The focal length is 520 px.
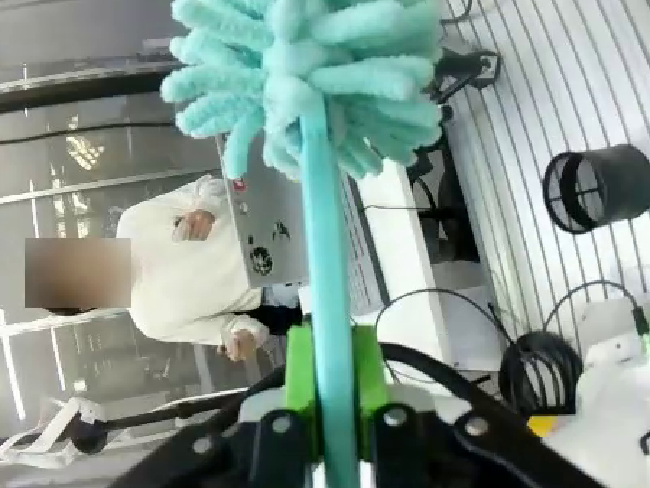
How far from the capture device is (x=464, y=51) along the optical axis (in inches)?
26.14

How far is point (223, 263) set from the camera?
5.047 ft

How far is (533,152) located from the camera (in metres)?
0.621

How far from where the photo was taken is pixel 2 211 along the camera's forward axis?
2.178 meters

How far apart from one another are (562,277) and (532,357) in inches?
4.76

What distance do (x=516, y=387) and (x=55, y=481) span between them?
2.365 meters

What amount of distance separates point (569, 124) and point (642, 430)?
1.182ft

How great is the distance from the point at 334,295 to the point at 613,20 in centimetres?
51.6

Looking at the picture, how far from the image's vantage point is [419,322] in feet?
2.415

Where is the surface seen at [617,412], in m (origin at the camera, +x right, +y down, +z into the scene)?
(0.243, 0.142, 0.369)

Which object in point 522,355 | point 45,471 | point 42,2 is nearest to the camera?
point 522,355

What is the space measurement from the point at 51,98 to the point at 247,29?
0.964 ft

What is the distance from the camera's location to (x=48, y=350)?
7.271 ft

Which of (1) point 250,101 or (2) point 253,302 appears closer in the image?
(1) point 250,101

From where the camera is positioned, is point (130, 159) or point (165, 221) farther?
point (130, 159)

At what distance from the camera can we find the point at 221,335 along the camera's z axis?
61.87 inches

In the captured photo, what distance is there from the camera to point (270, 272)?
0.942 meters

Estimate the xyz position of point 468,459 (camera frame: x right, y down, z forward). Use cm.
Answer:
(3.2, 4.8, 10.6)

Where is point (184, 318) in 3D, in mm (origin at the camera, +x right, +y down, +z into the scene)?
(-427, 229, 1531)

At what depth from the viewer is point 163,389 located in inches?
97.07

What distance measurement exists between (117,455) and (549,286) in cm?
229.3

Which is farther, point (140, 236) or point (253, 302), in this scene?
point (253, 302)

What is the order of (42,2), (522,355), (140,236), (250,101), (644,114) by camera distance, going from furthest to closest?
(42,2)
(140,236)
(522,355)
(644,114)
(250,101)
